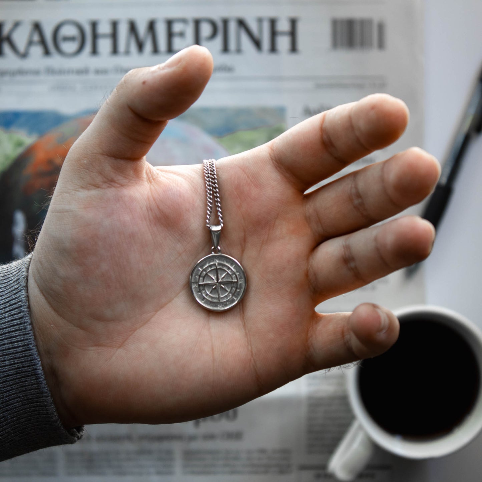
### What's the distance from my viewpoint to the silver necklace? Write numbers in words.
Twenty-seven centimetres

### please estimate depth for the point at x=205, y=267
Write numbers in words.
Twenty-seven centimetres

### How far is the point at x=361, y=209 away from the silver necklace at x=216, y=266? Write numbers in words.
Six centimetres

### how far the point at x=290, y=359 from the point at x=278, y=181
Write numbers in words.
Seven centimetres

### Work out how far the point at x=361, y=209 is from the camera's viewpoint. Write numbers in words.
Twenty-five centimetres

